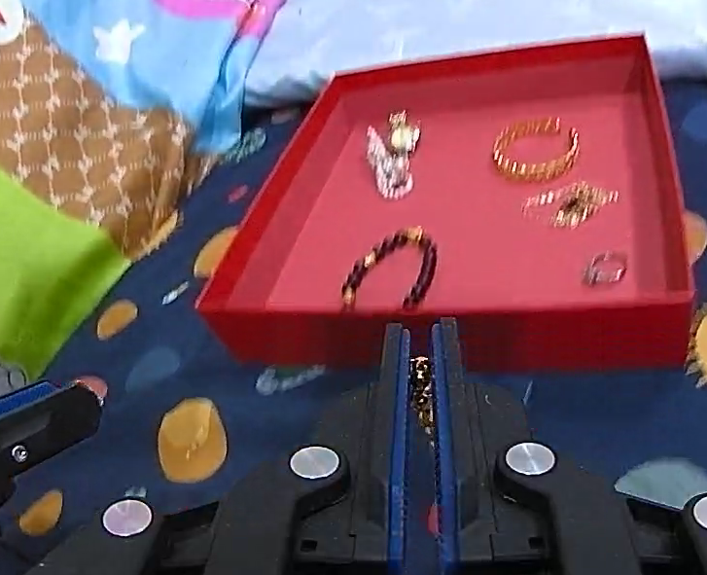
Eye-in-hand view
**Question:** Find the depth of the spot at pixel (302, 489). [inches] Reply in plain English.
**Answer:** Along the camera's viewing axis, the spot at pixel (302, 489) is 3.1 inches out.

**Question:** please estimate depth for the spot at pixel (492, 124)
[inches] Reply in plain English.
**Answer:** Relative to the camera, the spot at pixel (492, 124) sits at a depth of 16.3 inches.

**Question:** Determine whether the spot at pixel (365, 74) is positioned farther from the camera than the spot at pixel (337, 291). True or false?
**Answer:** true

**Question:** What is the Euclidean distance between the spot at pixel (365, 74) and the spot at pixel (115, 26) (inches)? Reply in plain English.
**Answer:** The actual distance between the spot at pixel (365, 74) and the spot at pixel (115, 26) is close to 11.6 inches.

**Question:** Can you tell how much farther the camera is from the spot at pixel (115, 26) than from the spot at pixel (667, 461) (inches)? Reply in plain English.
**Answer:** Depth-wise, the spot at pixel (115, 26) exceeds the spot at pixel (667, 461) by 12.9 inches.

